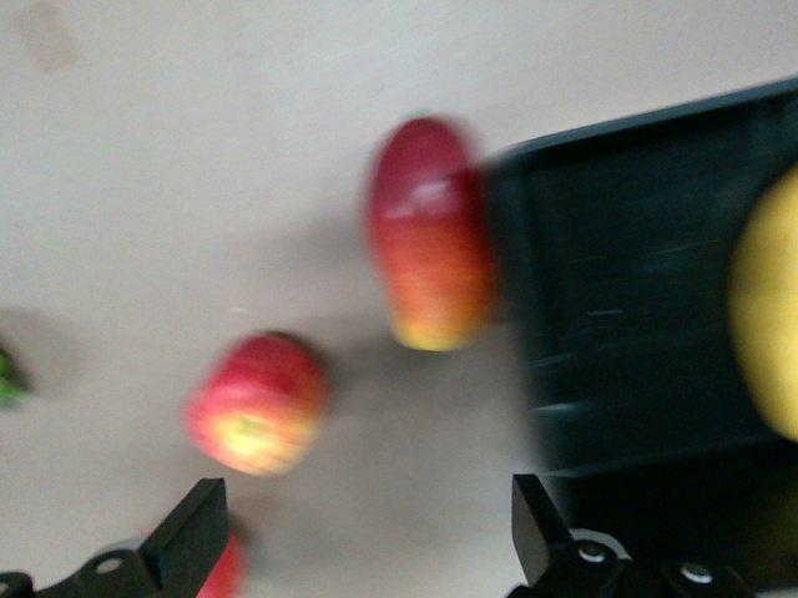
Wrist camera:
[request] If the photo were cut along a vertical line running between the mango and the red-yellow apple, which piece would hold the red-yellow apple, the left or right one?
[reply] left
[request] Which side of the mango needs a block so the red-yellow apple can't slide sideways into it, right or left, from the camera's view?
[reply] left
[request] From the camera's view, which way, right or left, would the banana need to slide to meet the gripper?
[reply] left
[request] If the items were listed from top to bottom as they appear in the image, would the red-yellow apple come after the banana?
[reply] yes
